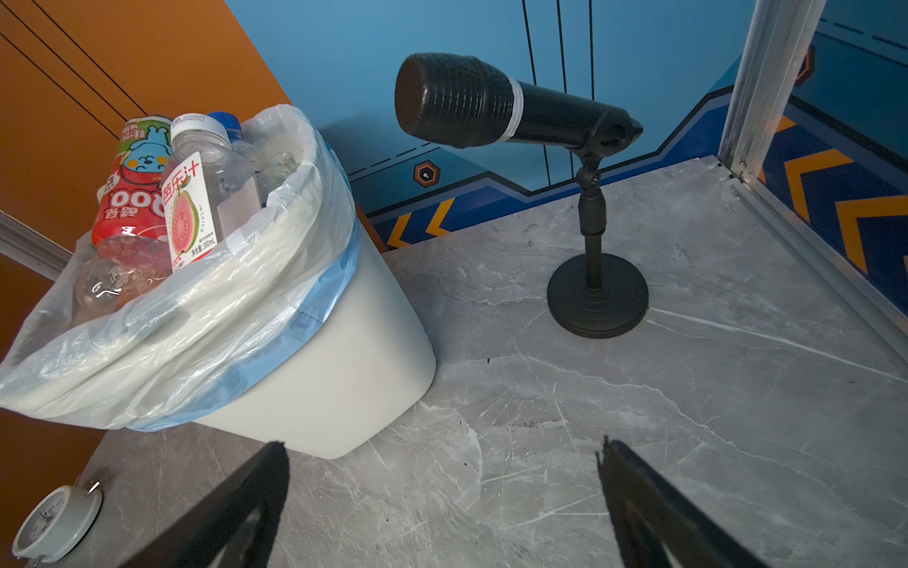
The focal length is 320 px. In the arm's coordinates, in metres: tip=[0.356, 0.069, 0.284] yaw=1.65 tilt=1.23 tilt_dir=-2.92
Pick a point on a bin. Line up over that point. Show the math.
Bin: pixel (319, 384)
Spot straight below the gripper: (552, 540)
Error right in the picture ≈ -0.165 m
Error up in the picture ≈ 0.100 m
Picture right, in the arm's axes = (cos(yaw), sin(yaw)) = (cos(1.65), sin(1.65)) = (-0.079, 0.997)
Picture up, in the arm's axes = (-sin(yaw), cos(yaw)) = (-0.997, -0.079)
Move = error right × picture right + error up × picture up = -0.165 × (-0.079, 0.997) + 0.100 × (-0.997, -0.079) = (-0.087, -0.172) m
New position = tip + move = (0.356, 0.069) + (-0.087, -0.172) = (0.269, -0.103) m
Distance to move = √((-0.087)² + (-0.172)²) = 0.193 m
Lined up already (within 0.02 m)? 0.193 ≥ 0.02, so no
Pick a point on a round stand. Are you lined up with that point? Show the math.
Round stand: pixel (598, 301)
Spot straight below the gripper: (552, 540)
Error right in the picture ≈ 0.104 m
Error up in the picture ≈ 0.205 m
Picture right, in the arm's axes = (cos(yaw), sin(yaw)) = (cos(1.65), sin(1.65)) = (-0.079, 0.997)
Picture up, in the arm's axes = (-sin(yaw), cos(yaw)) = (-0.997, -0.079)
Move = error right × picture right + error up × picture up = 0.104 × (-0.079, 0.997) + 0.205 × (-0.997, -0.079) = (-0.213, 0.087) m
New position = tip + move = (0.356, 0.069) + (-0.213, 0.087) = (0.143, 0.156) m
Distance to move = √((-0.213)² + 0.087²) = 0.230 m
Lined up (within 0.02 m)? 0.230 ≥ 0.02, so no
